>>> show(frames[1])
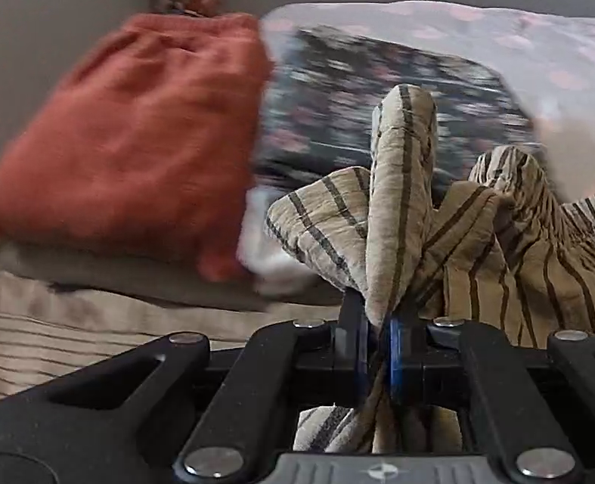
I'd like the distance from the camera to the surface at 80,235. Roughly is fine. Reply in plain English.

The surface at 80,235 lies at roughly 43 cm from the camera.

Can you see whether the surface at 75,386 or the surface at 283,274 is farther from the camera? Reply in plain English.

Checking the surface at 75,386 against the surface at 283,274, the farther from the camera turns out to be the surface at 283,274.

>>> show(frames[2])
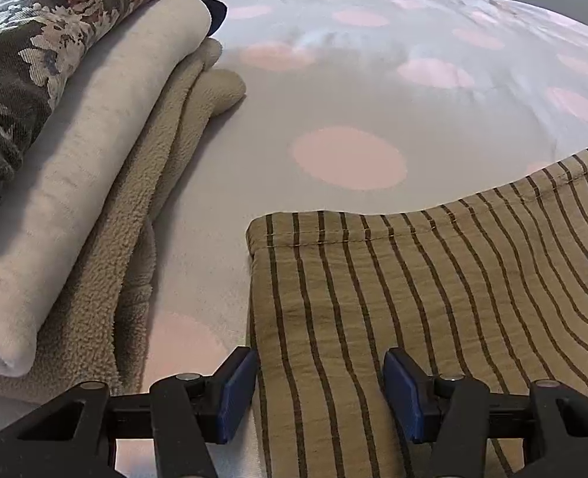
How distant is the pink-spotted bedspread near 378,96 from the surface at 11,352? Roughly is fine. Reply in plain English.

In the real scene, the surface at 11,352 and the pink-spotted bedspread near 378,96 are separated by 31 cm, point to point.

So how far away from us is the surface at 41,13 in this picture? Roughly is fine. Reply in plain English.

From where the picture was taken, the surface at 41,13 is about 13 cm away.

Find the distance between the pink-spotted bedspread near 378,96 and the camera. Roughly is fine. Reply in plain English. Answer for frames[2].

The pink-spotted bedspread near 378,96 sits 33 cm from the camera.

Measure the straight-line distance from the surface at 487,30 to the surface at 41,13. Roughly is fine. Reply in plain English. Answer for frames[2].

The distance separating the surface at 487,30 and the surface at 41,13 is roughly 58 cm.

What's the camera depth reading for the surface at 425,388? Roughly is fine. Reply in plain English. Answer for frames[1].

Along the camera's viewing axis, the surface at 425,388 is 10 cm out.

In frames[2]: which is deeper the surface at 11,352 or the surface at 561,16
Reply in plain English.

From the camera's viewpoint, the farther of the surface at 11,352 and the surface at 561,16 is the surface at 561,16.

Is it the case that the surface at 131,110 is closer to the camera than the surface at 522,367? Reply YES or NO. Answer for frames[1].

NO

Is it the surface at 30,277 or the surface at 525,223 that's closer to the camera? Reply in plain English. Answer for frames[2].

Measured from the camera, the closer of the surface at 30,277 and the surface at 525,223 is the surface at 30,277.

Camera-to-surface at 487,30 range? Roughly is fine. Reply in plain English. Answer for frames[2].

Seen from the camera, the surface at 487,30 lies at a depth of 53 cm.

